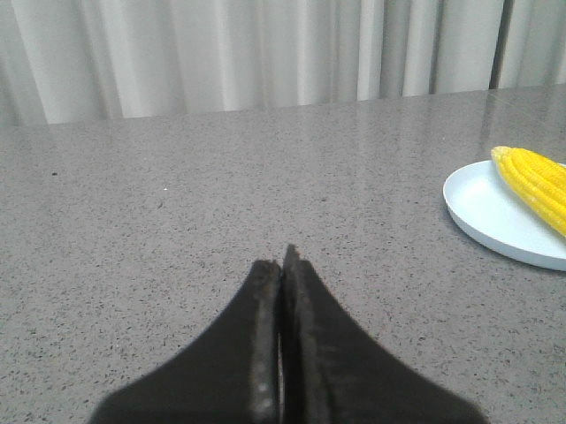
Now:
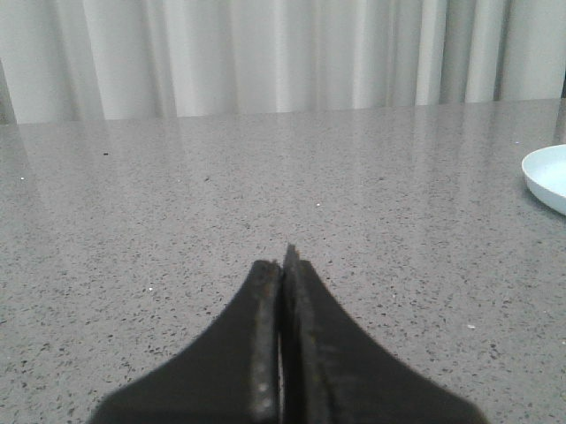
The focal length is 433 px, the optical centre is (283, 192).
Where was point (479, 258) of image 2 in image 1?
[401, 291]
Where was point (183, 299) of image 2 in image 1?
[146, 354]
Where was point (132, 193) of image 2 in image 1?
[86, 225]
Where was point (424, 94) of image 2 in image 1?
[365, 88]
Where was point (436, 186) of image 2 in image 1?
[370, 207]
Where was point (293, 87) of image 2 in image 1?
[239, 85]
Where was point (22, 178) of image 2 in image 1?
out of view
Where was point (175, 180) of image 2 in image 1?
[128, 207]
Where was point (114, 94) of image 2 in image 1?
[55, 97]
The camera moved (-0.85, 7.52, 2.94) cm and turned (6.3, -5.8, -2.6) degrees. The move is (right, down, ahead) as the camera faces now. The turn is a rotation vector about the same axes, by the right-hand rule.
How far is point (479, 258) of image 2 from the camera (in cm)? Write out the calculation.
In image 1: (401, 291)
Lens distortion: small
Without the rotation = (401, 291) rotated by (-6.3, 5.8, 2.6) degrees = (448, 354)
Disparity in y = 354 - 258 = 96 px
Pixels from centre = 354 - 192 = 162 px
Depth = (focal length * move down - pixels from centre * move ahead) / disparity = (433 * 7.52 - 162 * 2.94) / 96 = (3256.16 - 476.28) / 96 = 2779.88 / 96 = 29.0 cm
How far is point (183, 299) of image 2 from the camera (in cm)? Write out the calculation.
In image 1: (146, 354)
Lens distortion: small
Without the rotation = (146, 354) rotated by (-6.3, 5.8, 2.6) degrees = (179, 400)
Disparity in y = 400 - 299 = 101 px
Pixels from centre = 400 - 192 = 208 px
Depth = (focal length * move down - pixels from centre * move ahead) / disparity = (433 * 7.52 - 208 * 2.94) / 101 = (3256.16 - 611.52) / 101 = 2644.64 / 101 = 26.2 cm
